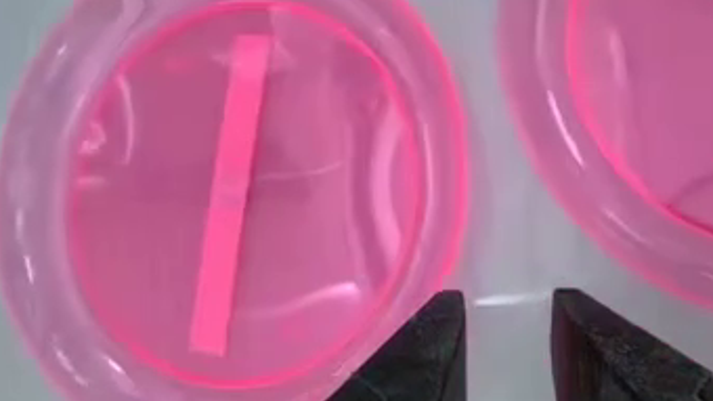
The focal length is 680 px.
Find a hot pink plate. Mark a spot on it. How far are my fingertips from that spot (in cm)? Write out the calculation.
Where the fingertips would meet: pixel (510, 325), depth ≈ 11.0 cm
Hot pink plate: pixel (229, 185), depth ≈ 20.8 cm
Forward = object depth - fingertip depth = 20.8 - 11.0 = 9.8 cm
Right of the fingertips ≈ -7.7 cm
Down from the fingertips ≈ -2.5 cm
Total distance = √(forward² + right² + down²) = √(9.8² + (-7.7)² + (-2.5)²) = 12.7 cm
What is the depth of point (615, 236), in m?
0.179
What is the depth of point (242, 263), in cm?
20.5
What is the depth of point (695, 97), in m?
0.176
